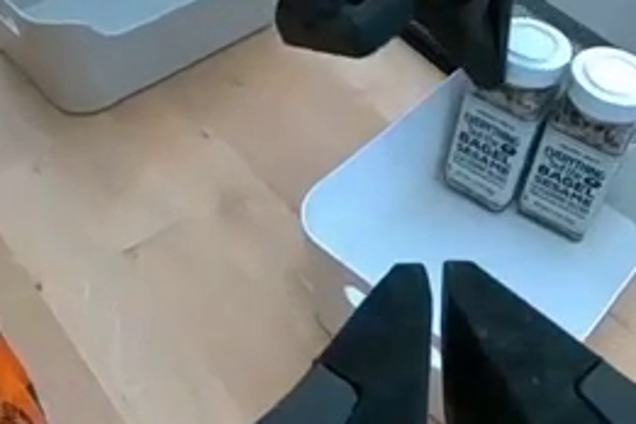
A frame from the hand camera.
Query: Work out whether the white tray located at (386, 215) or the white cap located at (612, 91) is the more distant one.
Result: The white tray
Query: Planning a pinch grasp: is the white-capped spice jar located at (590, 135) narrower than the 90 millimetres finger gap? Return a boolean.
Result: True
